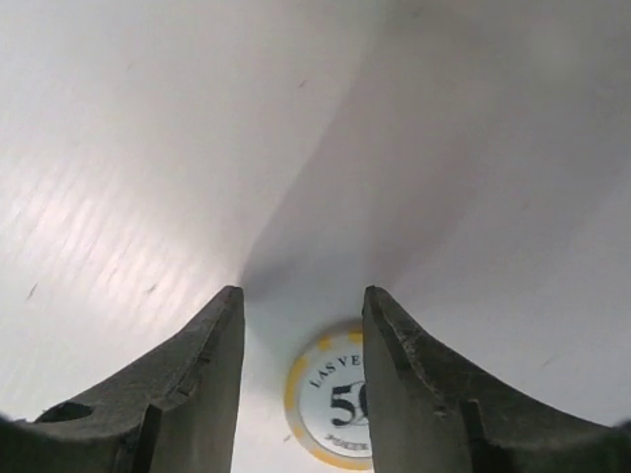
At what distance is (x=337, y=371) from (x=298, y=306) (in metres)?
0.021

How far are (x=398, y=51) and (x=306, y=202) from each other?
0.043 m

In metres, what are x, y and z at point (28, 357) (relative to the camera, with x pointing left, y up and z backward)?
(0.081, -0.034, -0.163)

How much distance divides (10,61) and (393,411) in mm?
128

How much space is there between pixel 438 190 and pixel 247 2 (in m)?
0.066

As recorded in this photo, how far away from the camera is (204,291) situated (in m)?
0.155

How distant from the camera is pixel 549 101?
0.139m

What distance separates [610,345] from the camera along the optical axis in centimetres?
15.0

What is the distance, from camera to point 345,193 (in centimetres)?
14.7

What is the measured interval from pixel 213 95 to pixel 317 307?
61 millimetres

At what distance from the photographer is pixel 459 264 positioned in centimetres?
14.9

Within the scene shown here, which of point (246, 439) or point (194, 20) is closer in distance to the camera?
point (194, 20)

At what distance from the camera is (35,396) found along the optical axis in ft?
0.542

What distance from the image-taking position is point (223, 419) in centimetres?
10.8

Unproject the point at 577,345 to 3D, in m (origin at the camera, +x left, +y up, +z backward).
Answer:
(-0.068, -0.028, -0.151)

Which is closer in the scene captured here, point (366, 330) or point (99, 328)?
point (366, 330)

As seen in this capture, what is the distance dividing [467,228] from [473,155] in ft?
0.060

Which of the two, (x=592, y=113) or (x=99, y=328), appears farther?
(x=99, y=328)

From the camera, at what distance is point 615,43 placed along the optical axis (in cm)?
13.5

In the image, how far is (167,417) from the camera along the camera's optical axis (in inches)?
2.78

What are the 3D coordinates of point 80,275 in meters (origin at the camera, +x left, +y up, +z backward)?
(0.064, -0.011, -0.157)
